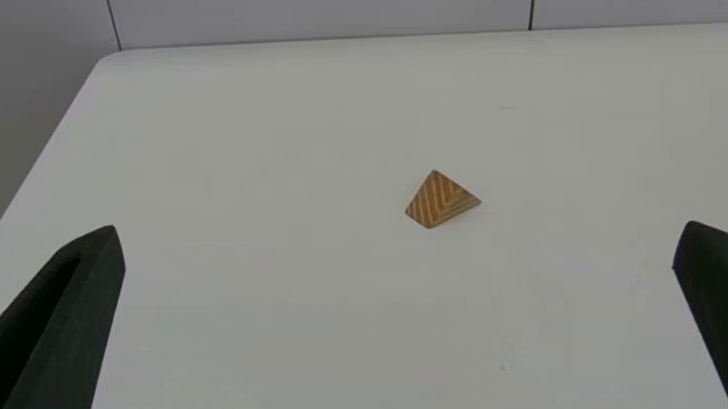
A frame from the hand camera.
Where along the depth axis is the triangle block at (442,199), counting from the camera? Reply in plain English. As far as I can tell, the triangle block at (442,199) is 47.6 cm from the camera.
Where along the depth axis is the point at (482,214), counting from the camera? Reply in plain English. As far as I can tell, the point at (482,214) is 48.1 cm from the camera.
Where along the depth axis is the point at (254,60), counting from the camera? Reply in plain English. As far as I can tell, the point at (254,60) is 68.8 cm from the camera.
Where along the depth axis is the point at (660,183), counting from the camera? Reply in plain English. As far as I can tell, the point at (660,183) is 50.4 cm from the camera.
Where along the depth axis is the point at (247,230), counting from the camera? Reply in plain English. As far as I can tell, the point at (247,230) is 47.7 cm from the camera.
Where along the depth axis is the point at (460,29), counting from the camera? Reply in plain English. As far as I can tell, the point at (460,29) is 72.7 cm from the camera.
